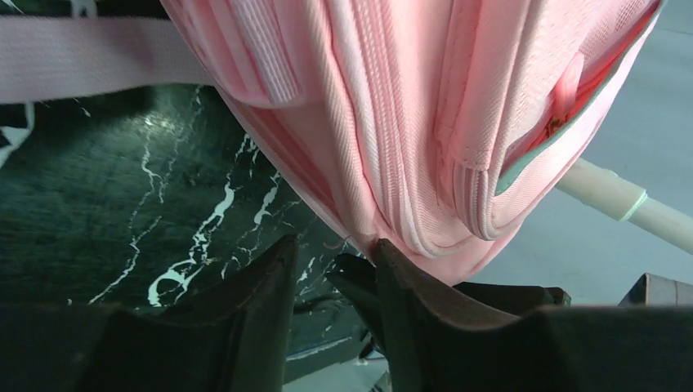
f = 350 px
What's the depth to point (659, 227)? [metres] Around 0.287 m.
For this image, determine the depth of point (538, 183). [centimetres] Around 17.7 cm.
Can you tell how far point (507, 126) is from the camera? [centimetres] Around 12.0 cm.
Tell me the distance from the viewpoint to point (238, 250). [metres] Around 0.244 m.
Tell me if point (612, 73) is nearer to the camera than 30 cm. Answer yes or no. Yes.
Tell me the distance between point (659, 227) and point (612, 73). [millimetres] Around 207 mm.
